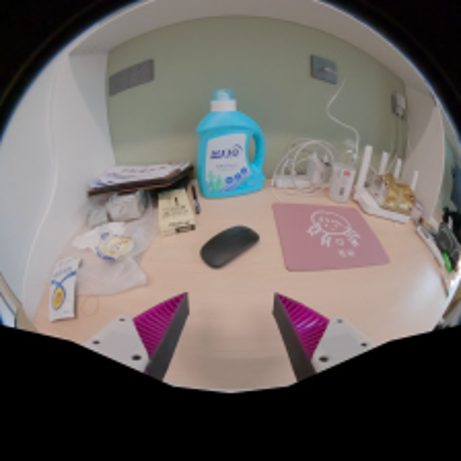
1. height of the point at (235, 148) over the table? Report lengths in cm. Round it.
13 cm
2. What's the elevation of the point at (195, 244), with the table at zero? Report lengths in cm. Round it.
0 cm
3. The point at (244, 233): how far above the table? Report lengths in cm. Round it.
2 cm
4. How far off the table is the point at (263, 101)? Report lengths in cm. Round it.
25 cm
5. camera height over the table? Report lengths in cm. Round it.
23 cm
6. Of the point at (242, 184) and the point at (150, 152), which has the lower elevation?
the point at (242, 184)
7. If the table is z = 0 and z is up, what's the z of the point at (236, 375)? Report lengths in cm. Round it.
0 cm
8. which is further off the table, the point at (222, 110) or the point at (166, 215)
the point at (222, 110)
